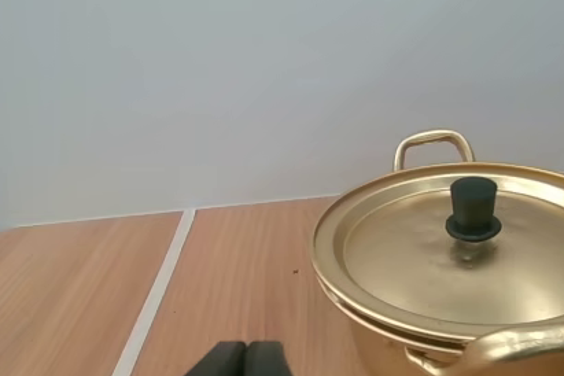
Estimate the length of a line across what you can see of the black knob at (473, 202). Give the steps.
Physical span ≈ 3.3 cm
Opposite edges: (473, 176), (473, 242)
Apparent span = 242 − 176 = 66 px
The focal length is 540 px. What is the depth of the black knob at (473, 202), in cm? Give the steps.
Depth = focal length × physical span ÷ apparent span = 540 × 3.3 ÷ 66 = 27.0 cm
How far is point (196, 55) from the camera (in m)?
0.437
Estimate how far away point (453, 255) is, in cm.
26.4
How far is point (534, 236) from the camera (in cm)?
27.1
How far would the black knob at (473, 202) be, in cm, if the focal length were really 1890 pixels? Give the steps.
Depth = focal length × physical span ÷ apparent span = 1890 × 3.3 ÷ 66 = 94.5 cm
